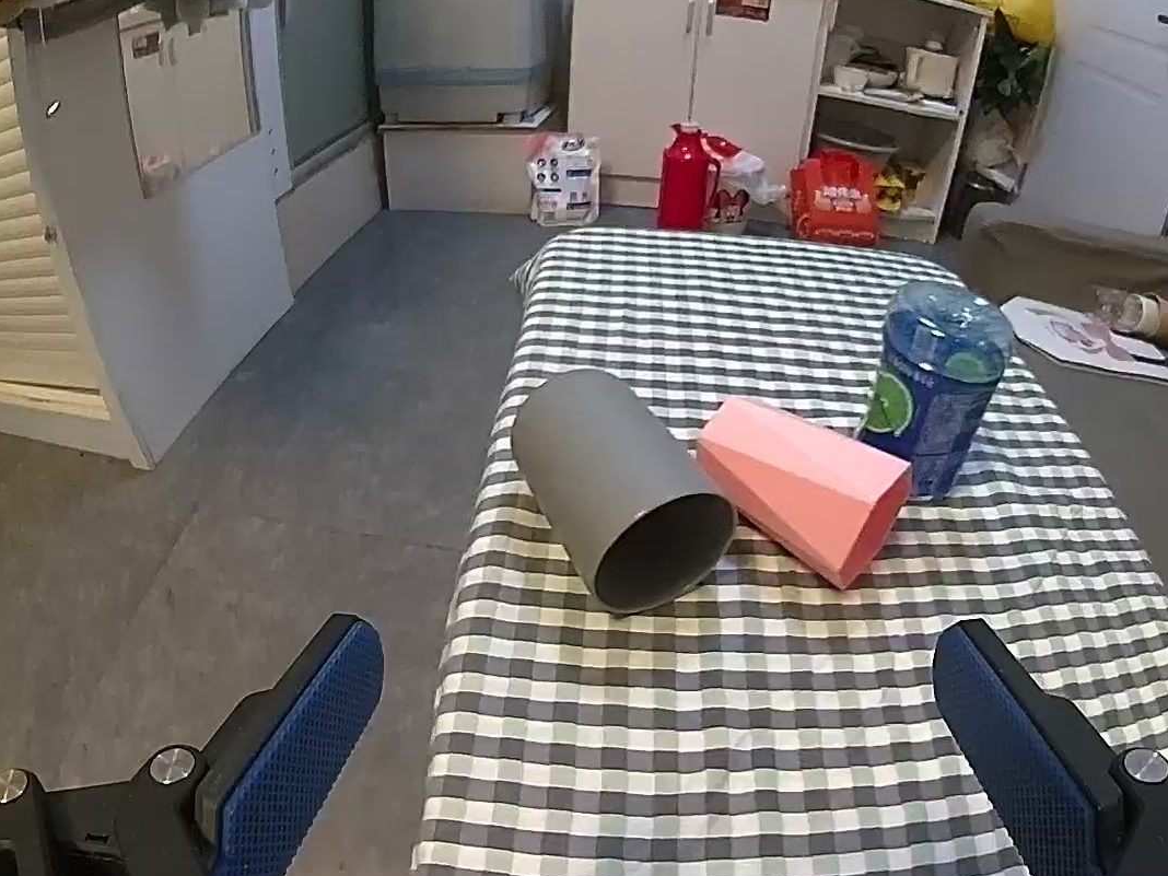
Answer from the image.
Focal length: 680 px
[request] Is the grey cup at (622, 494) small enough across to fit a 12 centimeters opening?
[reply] Yes.
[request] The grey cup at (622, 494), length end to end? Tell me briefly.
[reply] Roughly 11.9 centimeters.
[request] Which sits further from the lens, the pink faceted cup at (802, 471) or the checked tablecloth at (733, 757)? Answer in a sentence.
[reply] The pink faceted cup is more distant.
